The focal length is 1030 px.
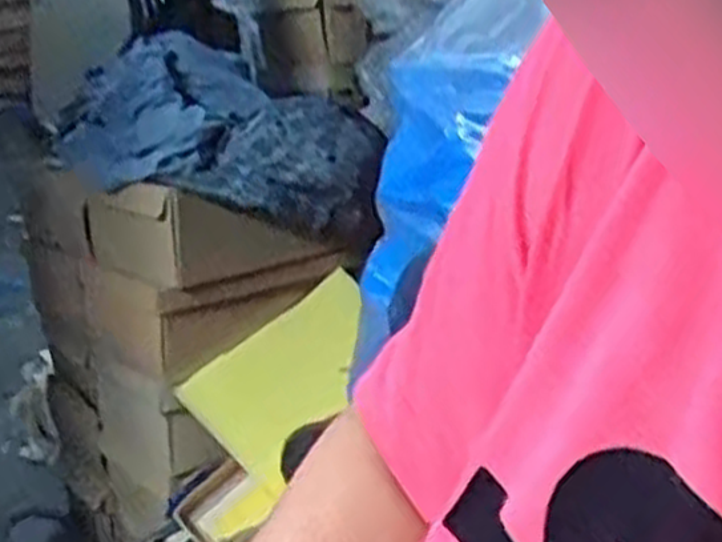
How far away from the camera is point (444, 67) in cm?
82.1

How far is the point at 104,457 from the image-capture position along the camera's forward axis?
1214 mm

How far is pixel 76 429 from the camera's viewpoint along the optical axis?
4.097 ft

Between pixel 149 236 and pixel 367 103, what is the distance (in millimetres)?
369

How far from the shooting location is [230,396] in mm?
1122

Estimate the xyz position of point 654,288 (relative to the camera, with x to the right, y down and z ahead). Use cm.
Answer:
(6.0, 0.4, 21.1)

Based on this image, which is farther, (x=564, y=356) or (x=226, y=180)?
(x=226, y=180)

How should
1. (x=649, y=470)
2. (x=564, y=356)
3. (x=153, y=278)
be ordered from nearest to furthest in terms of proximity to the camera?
(x=649, y=470) < (x=564, y=356) < (x=153, y=278)

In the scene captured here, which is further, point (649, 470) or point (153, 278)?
point (153, 278)

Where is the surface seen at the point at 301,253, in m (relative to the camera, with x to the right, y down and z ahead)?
(-0.064, -0.019, 1.103)

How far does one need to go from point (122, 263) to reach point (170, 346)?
0.324ft

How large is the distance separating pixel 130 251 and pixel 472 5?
426 mm

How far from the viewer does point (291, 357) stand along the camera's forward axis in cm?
116.0

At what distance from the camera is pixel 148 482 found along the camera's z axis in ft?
4.114

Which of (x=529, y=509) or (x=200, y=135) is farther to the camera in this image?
(x=200, y=135)

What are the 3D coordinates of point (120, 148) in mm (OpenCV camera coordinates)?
(-243, -123, 1036)

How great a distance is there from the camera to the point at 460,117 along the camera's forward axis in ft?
2.536

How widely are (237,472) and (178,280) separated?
21.4 cm

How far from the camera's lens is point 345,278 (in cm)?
116.9

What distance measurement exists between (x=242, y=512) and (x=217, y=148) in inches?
15.11

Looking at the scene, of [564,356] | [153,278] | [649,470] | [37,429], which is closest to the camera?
[649,470]

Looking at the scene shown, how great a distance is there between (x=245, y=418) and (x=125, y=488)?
21.5 cm

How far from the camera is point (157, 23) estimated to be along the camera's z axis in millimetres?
1119
